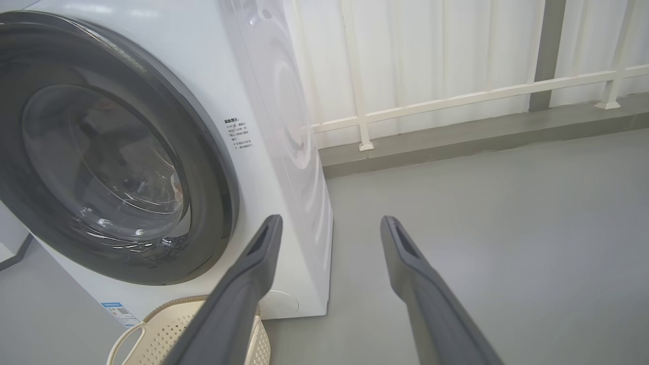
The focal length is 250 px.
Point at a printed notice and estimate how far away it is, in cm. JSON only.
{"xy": [237, 130], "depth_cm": 37.0}
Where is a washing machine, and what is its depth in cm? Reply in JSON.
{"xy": [158, 152], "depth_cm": 40.1}
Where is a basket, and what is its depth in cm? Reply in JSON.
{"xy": [163, 326], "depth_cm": 58.1}
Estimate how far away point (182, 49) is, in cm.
31.8
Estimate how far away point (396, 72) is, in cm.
123.6
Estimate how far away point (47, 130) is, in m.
0.420
